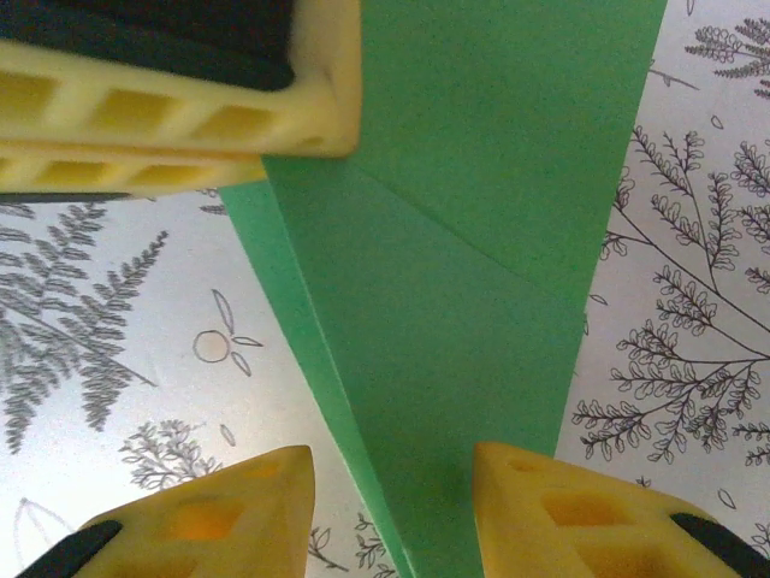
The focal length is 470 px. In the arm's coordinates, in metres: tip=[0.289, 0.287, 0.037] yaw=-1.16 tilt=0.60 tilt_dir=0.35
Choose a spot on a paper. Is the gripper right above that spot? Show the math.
Paper: at (667, 412)
Spot straight below the gripper: (392, 458)
Error right in the image ~ 0.070 m
Error up in the image ~ 0.007 m
Image right, in the arm's axes = (cos(yaw), sin(yaw)) = (cos(-1.16), sin(-1.16)) = (0.399, -0.917)
Image up, in the arm's axes = (-sin(yaw), cos(yaw)) = (0.917, 0.399)
Move = error right * image right + error up * image up = 0.070 * (0.399, -0.917) + 0.007 * (0.917, 0.399) = (0.034, -0.061) m
Target = tip + move = (0.289, 0.287) + (0.034, -0.061) = (0.323, 0.226) m
Length of the move = sqrt(0.034**2 + (-0.061)**2) = 0.070 m
Lined up (within 0.02 m)? 0.070 >= 0.02, so no
